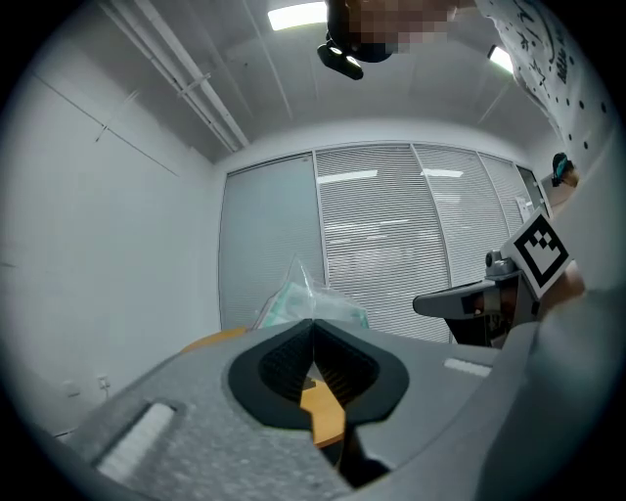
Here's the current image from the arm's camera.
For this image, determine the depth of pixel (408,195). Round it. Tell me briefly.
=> Maybe 4 feet.
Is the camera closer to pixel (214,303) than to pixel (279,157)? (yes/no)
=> Yes.
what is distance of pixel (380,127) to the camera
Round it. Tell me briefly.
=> Somewhere near 5 feet.
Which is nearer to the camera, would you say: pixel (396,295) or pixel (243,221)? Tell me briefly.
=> Pixel (396,295) is nearer the lens.
